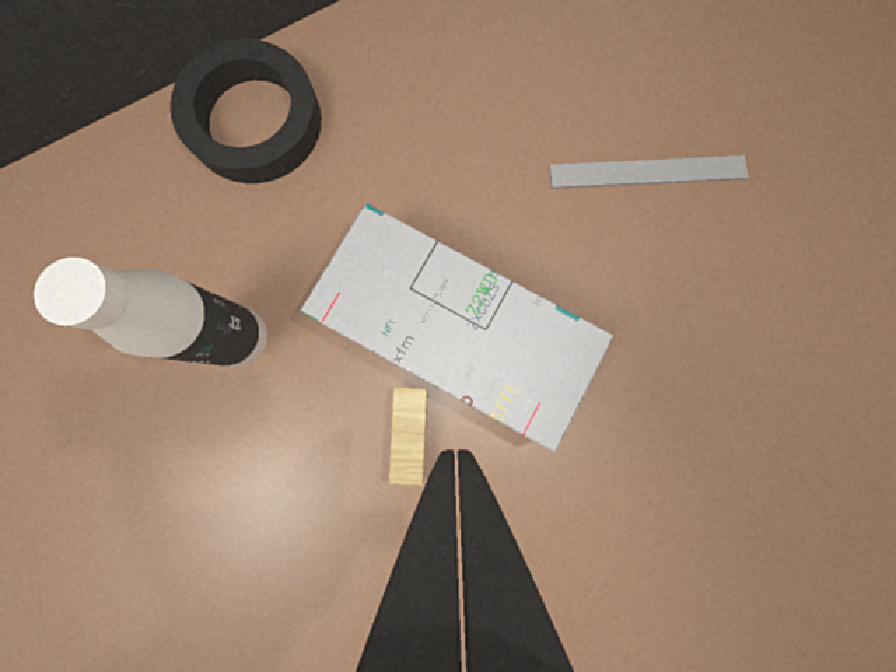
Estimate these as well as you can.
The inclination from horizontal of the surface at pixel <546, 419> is 0 degrees.
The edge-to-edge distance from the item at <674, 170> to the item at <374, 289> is 106 millimetres.
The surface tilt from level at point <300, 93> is 0 degrees.
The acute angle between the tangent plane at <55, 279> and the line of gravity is 90 degrees.
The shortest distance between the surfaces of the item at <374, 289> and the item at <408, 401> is 4 millimetres.
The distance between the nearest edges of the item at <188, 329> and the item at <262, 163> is 104 millimetres.
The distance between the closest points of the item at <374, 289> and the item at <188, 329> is 46 millimetres.
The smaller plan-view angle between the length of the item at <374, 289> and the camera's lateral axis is 29 degrees.
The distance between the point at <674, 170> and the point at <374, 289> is 274 millimetres.
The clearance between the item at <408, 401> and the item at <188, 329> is 109 millimetres.
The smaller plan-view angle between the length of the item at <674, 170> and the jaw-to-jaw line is 3 degrees.
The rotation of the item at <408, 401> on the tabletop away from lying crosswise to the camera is 88 degrees.
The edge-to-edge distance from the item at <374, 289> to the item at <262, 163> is 91 millimetres.
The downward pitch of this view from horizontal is 82 degrees.
